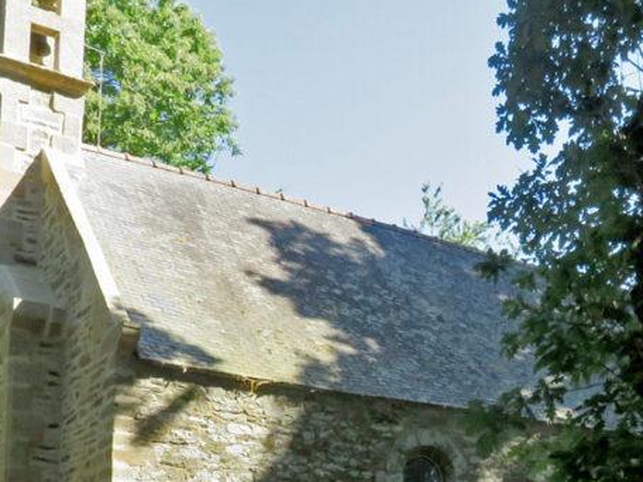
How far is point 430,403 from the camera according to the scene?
15826 mm

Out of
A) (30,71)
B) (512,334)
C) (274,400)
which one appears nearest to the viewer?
(512,334)

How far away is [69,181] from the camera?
17.2 m

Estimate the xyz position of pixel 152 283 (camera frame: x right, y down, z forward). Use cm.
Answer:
(-210, 55, 1585)

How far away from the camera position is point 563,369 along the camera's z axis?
8.58 m

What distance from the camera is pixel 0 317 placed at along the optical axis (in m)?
16.8

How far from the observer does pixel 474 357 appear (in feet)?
58.4

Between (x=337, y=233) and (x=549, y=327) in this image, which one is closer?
(x=549, y=327)

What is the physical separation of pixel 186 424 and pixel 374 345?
3388mm

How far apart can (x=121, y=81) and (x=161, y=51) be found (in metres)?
1.49

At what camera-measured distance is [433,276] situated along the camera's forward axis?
19.8 meters

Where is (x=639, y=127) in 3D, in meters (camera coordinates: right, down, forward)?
(2.31, -0.83, 8.86)

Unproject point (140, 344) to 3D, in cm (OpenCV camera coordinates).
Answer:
(-204, 119, 1431)

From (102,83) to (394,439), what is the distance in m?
15.4

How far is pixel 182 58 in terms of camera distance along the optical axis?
31056 millimetres

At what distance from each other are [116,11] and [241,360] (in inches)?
651

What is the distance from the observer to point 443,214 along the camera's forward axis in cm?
4419

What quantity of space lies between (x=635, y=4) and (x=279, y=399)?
7651mm

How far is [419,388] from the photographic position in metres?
16.1

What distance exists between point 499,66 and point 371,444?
24.1ft

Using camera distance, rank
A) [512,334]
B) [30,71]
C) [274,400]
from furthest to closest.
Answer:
[30,71] → [274,400] → [512,334]

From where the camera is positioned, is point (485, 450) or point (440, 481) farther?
point (440, 481)

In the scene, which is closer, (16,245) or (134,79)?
(16,245)
